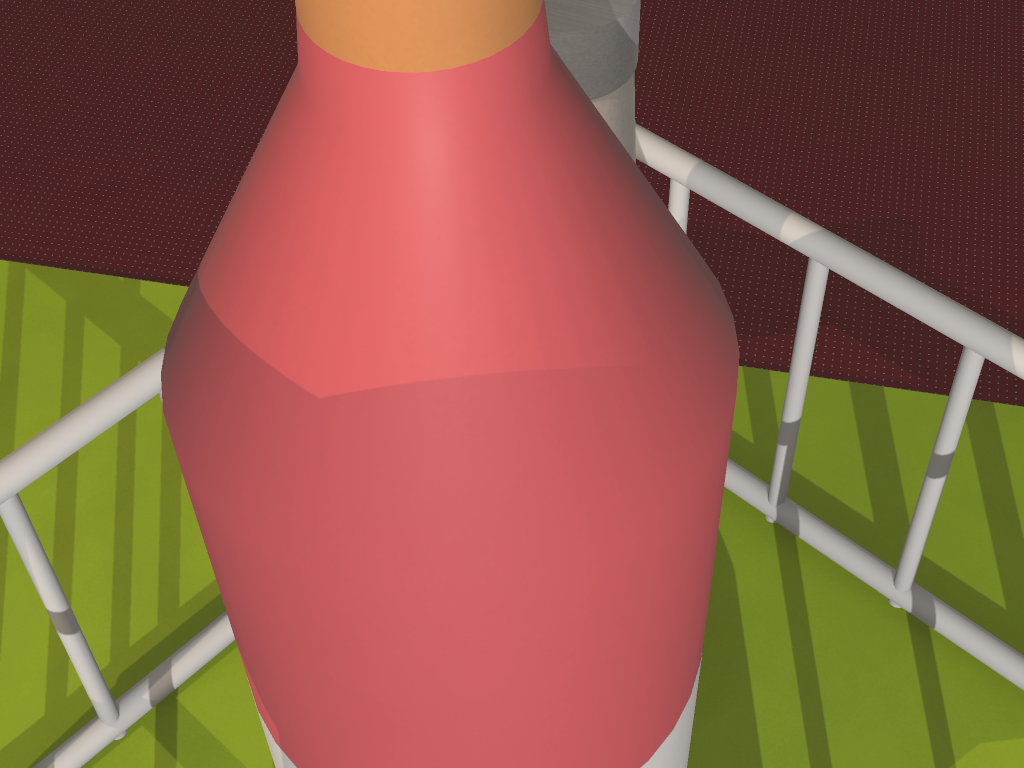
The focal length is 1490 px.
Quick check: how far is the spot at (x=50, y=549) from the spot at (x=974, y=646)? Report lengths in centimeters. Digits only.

29.4

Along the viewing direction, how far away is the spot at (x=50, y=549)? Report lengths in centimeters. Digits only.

48.8

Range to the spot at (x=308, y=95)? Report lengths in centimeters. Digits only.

18.2

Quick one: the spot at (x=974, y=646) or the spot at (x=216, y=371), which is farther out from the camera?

spot at (x=974, y=646)

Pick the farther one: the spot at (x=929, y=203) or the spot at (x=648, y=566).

spot at (x=929, y=203)

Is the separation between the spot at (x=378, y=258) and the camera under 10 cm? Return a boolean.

false

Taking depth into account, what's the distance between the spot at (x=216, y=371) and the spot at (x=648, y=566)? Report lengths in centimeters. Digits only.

6.7

